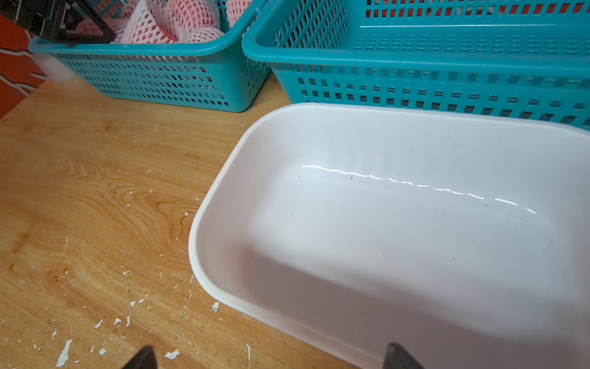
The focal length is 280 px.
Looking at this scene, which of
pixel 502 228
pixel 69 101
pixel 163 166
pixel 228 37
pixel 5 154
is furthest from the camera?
pixel 69 101

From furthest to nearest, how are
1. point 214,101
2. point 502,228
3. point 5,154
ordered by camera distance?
point 5,154, point 214,101, point 502,228

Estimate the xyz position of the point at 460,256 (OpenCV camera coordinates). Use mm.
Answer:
(119, 49, 210)

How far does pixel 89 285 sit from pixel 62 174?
194mm

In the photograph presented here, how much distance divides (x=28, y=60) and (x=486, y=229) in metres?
0.847

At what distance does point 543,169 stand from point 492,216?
4.2cm

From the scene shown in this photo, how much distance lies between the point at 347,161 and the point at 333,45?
18.1 centimetres

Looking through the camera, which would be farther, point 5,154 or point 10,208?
point 5,154

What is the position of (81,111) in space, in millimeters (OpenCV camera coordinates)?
(-363, -114, 448)

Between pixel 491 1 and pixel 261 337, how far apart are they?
41.9 cm

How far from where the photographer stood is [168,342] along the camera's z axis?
0.675 feet

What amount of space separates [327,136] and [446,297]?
14.5 cm

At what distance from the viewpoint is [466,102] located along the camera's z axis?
8.45 inches

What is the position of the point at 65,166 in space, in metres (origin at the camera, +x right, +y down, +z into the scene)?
(-0.322, -0.023, 0.365)

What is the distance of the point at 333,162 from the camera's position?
0.268 metres

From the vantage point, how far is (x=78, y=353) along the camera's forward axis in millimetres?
211

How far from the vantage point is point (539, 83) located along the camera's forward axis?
18.9 cm

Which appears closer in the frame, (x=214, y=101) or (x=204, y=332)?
(x=204, y=332)

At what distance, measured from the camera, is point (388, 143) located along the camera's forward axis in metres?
0.233

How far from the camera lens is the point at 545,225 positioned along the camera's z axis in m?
0.210

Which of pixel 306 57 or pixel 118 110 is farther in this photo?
pixel 118 110

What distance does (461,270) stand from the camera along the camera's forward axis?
0.670 ft

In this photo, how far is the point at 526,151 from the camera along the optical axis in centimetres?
19.7
